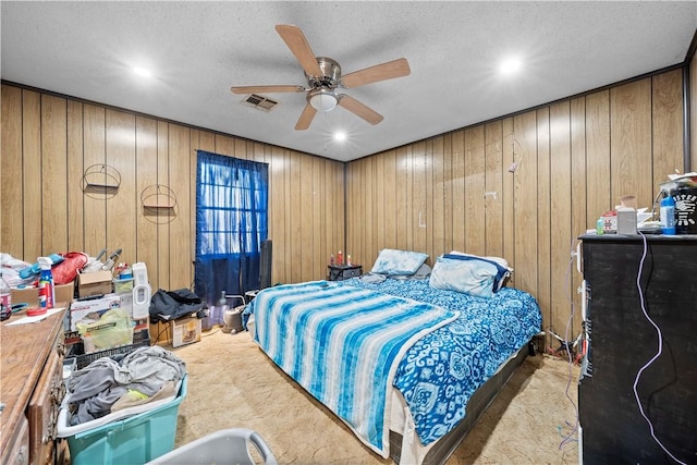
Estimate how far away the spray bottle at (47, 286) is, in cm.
181.4
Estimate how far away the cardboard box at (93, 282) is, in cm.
243.2
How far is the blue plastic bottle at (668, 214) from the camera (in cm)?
115.5
